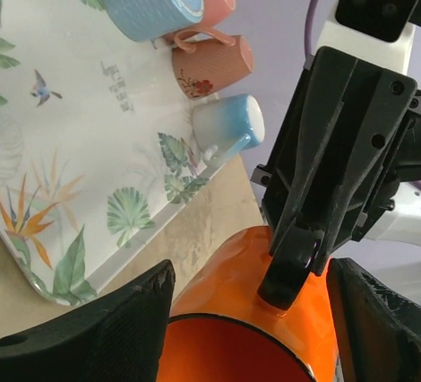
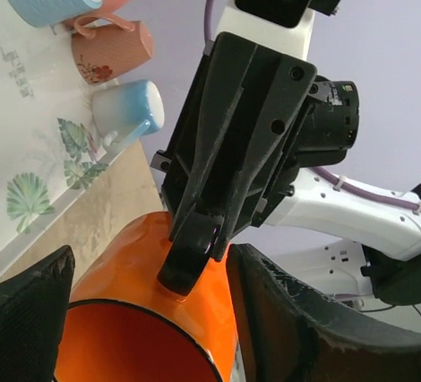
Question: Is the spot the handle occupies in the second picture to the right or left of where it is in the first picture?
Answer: left

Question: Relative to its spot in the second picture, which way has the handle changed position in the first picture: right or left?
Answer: right

